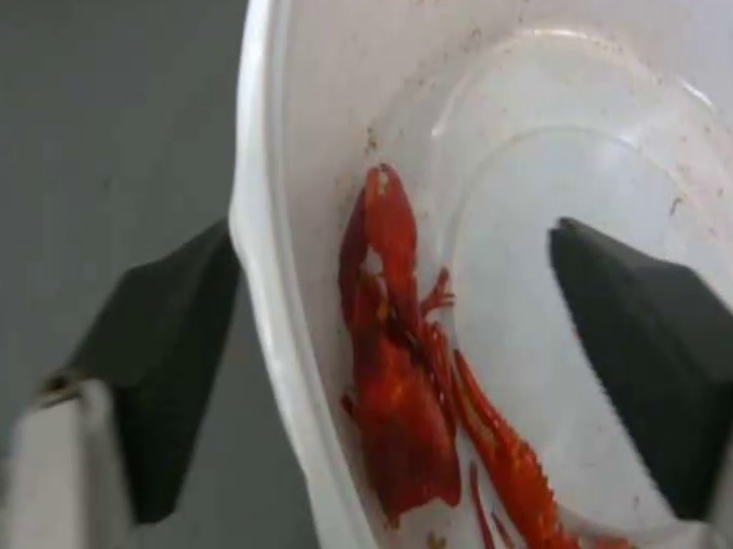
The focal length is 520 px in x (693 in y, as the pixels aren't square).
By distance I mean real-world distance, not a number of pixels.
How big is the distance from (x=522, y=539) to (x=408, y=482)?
0.041 meters

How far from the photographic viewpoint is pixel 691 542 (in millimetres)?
171

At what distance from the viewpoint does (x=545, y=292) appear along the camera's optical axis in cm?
18.5

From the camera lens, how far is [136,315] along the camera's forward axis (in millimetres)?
87

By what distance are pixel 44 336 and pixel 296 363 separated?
12.0cm

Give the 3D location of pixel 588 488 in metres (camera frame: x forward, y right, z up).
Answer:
(0.169, 0.071, -0.051)

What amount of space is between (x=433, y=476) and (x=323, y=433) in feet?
0.284

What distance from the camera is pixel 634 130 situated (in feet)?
0.689

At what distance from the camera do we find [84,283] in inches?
6.40

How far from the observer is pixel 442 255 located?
18.3 centimetres

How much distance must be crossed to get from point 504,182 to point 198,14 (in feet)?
0.413

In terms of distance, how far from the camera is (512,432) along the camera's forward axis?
168mm

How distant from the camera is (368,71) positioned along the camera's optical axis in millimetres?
175

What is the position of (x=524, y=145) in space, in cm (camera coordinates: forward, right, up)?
(20.1, 6.1, 3.7)

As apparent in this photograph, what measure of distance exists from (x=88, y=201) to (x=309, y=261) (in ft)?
0.245

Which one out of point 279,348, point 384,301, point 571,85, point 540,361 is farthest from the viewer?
point 571,85

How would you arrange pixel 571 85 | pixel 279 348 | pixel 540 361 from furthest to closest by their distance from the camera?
pixel 571 85, pixel 540 361, pixel 279 348

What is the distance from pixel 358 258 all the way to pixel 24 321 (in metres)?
0.104

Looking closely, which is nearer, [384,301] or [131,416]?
[131,416]

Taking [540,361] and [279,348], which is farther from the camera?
[540,361]

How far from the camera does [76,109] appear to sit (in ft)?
0.587

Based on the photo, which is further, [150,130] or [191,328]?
[150,130]

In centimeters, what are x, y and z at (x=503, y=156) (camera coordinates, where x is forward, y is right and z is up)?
(19.8, 5.2, 3.3)
